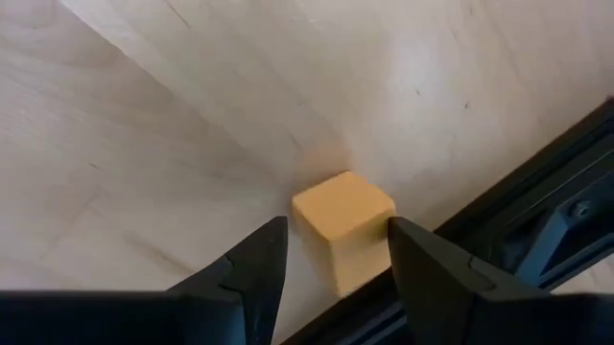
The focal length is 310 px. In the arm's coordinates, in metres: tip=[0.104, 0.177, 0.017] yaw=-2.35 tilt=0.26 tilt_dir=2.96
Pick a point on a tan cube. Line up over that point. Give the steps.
Tan cube: pixel (342, 216)
Where the gripper would land: (338, 227)
Offset right in the image ≈ 0.001 m
Offset up in the image ≈ 0.004 m
Image right, in the arm's axes = (cos(yaw), sin(yaw)) = (cos(-2.35), sin(-2.35)) = (-0.703, -0.711)
Image up, in the arm's axes = (-sin(yaw), cos(yaw)) = (0.711, -0.703)
Move = offset right × image right + offset up × image up = 0.001 × (-0.703, -0.711) + 0.004 × (0.711, -0.703) = (0.002, -0.004) m
Target = tip + move = (0.104, 0.177) + (0.002, -0.004) = (0.106, 0.173) m
Distance to move = √(0.002² + (-0.004)²) = 0.004 m
Lined up to begin with (within 0.02 m)? 0.004 < 0.02, so yes
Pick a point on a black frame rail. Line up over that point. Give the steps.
Black frame rail: pixel (537, 220)
Where the gripper would land: (338, 227)
Offset right in the image ≈ 0.089 m
Offset up in the image ≈ -0.013 m, after correcting for the viewing angle (in raw pixels, the point is above the landing spot)
Image right, in the arm's axes = (cos(yaw), sin(yaw)) = (cos(-2.35), sin(-2.35)) = (-0.703, -0.711)
Image up, in the arm's axes = (-sin(yaw), cos(yaw)) = (0.711, -0.703)
Move = offset right × image right + offset up × image up = 0.089 × (-0.703, -0.711) + (-0.013) × (0.711, -0.703) = (-0.072, -0.054) m
Target = tip + move = (0.104, 0.177) + (-0.072, -0.054) = (0.032, 0.123) m
Distance to move = √((-0.072)² + (-0.054)²) = 0.090 m
Lined up to begin with (within 0.02 m)? 0.090 ≥ 0.02, so no
